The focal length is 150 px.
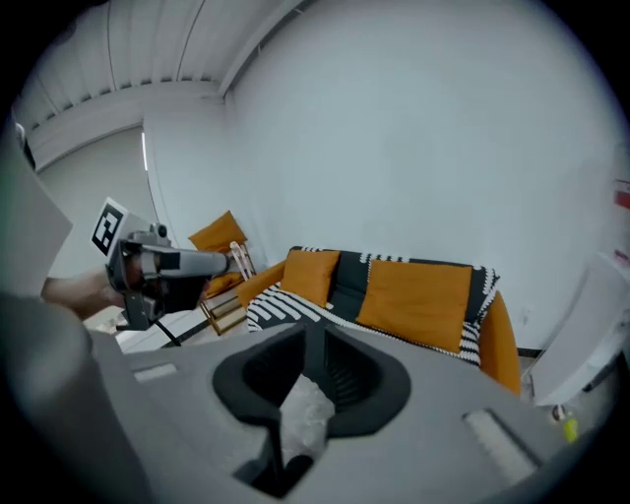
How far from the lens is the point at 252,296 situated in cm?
111.3

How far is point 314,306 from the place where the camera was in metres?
0.91

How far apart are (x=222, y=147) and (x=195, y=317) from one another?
189.4 centimetres

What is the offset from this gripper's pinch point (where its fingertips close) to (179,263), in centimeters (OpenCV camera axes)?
(-13.8, -4.0, 2.0)

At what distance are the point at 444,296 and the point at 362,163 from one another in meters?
0.78

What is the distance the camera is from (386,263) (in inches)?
29.35

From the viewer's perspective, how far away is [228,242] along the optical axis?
55.57 inches

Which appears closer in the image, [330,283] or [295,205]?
[330,283]

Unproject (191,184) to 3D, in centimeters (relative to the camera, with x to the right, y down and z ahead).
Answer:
(-125.6, -68.4, 117.5)

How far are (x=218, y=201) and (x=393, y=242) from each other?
1.68m

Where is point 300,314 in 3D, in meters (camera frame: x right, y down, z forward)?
(-0.084, 0.391, 0.869)

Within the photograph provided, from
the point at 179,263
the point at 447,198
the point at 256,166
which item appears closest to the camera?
the point at 179,263

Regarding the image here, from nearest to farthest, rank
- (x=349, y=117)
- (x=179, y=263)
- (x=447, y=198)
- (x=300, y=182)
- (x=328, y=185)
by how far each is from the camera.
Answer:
(x=179, y=263) → (x=447, y=198) → (x=349, y=117) → (x=328, y=185) → (x=300, y=182)

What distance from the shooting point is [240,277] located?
1.37m

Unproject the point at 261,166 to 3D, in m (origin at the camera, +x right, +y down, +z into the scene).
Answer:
(-0.514, -0.822, 1.275)

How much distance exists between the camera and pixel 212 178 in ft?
4.27

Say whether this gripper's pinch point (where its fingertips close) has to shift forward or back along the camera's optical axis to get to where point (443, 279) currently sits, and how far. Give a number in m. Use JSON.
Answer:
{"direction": "forward", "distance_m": 0.424}

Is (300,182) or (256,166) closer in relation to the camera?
(300,182)

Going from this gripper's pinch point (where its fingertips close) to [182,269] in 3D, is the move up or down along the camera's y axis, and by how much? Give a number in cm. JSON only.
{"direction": "up", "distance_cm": 3.4}

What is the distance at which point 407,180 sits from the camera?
2.056 ft

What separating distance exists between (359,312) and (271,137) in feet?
4.93

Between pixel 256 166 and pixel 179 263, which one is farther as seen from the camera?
pixel 256 166

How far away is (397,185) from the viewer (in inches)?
26.31

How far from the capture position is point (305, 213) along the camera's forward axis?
3.782ft

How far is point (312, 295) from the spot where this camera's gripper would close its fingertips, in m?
0.88

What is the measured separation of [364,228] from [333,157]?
1.602 ft

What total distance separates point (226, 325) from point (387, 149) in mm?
1888
